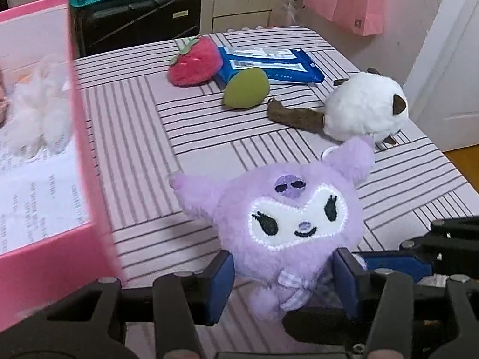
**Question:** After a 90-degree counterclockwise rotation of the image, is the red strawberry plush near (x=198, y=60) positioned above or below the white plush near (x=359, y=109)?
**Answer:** below

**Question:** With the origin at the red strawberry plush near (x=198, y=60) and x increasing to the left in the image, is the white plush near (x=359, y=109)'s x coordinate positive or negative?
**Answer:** negative

